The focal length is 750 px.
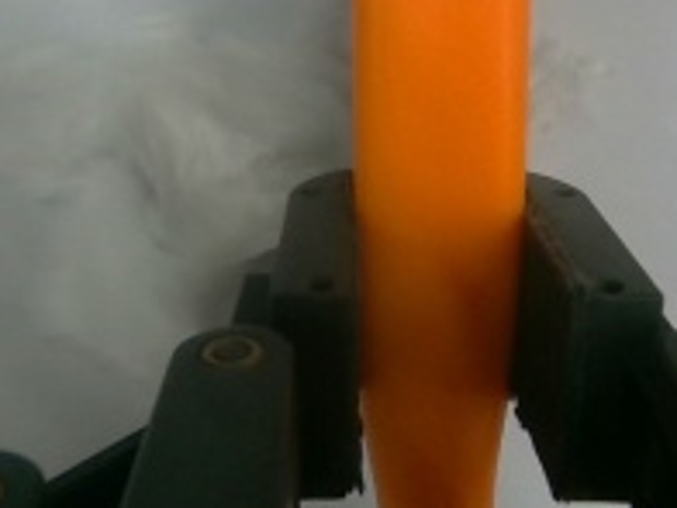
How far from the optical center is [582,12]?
0.533 ft

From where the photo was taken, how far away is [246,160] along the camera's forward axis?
0.516 feet

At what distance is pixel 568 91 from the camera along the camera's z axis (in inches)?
6.44

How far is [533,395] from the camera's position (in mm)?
88

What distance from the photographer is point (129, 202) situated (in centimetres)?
15.5

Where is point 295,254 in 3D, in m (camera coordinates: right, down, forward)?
(-0.005, 0.000, 0.085)

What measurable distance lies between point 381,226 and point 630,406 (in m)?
0.035

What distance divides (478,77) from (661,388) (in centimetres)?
3.9

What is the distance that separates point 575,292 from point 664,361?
0.035 feet

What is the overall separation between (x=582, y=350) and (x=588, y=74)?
4.17 inches

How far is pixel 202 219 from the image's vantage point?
155mm

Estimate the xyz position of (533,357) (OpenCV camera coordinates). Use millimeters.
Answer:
(23, 12, 88)

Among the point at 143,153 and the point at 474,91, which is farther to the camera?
the point at 143,153

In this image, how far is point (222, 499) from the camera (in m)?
0.055

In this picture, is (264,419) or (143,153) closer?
(264,419)

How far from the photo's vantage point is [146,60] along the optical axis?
15.7 centimetres

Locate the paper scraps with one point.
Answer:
(63, 150)

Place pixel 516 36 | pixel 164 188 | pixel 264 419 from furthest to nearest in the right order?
1. pixel 164 188
2. pixel 516 36
3. pixel 264 419

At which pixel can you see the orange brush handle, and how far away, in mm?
(440, 126), 88 mm
